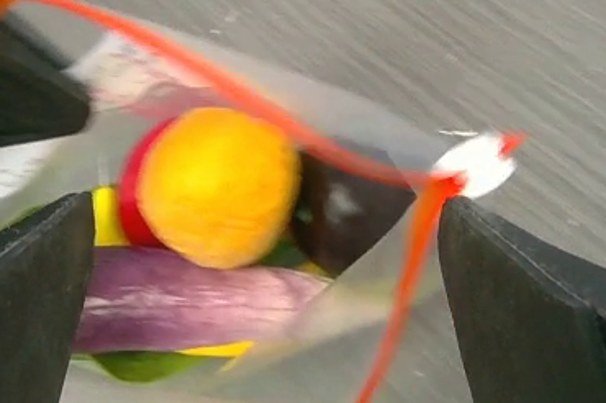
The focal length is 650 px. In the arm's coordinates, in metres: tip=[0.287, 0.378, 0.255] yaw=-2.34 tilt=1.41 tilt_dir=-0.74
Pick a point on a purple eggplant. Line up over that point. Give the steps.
Purple eggplant: pixel (153, 300)
Where the gripper would land: (322, 326)
Error right in the picture ~ -0.063 m
Error up in the picture ~ 0.010 m
Picture right, in the arm's axes = (cos(yaw), sin(yaw)) = (cos(-2.34), sin(-2.34)) = (-0.696, -0.718)
Picture up, in the arm's axes = (-sin(yaw), cos(yaw)) = (0.718, -0.696)
Move = error right * picture right + error up * picture up = -0.063 * (-0.696, -0.718) + 0.010 * (0.718, -0.696) = (0.051, 0.038) m
New position = tip + move = (0.287, 0.378) + (0.051, 0.038) = (0.338, 0.416) m
Distance to move = sqrt(0.051**2 + 0.038**2) = 0.064 m
Lined up to begin with (within 0.02 m)? 0.064 >= 0.02, so no
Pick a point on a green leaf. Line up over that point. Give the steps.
Green leaf: pixel (130, 366)
Where the gripper would land: (322, 326)
Error right in the picture ~ -0.081 m
Error up in the picture ~ -0.009 m
Picture right, in the arm's axes = (cos(yaw), sin(yaw)) = (cos(-2.34), sin(-2.34)) = (-0.696, -0.718)
Picture up, in the arm's axes = (-sin(yaw), cos(yaw)) = (0.718, -0.696)
Move = error right * picture right + error up * picture up = -0.081 * (-0.696, -0.718) + (-0.009) * (0.718, -0.696) = (0.050, 0.064) m
New position = tip + move = (0.287, 0.378) + (0.050, 0.064) = (0.337, 0.442) m
Distance to move = sqrt(0.050**2 + 0.064**2) = 0.081 m
Lined up to begin with (within 0.02 m)? 0.081 >= 0.02, so no
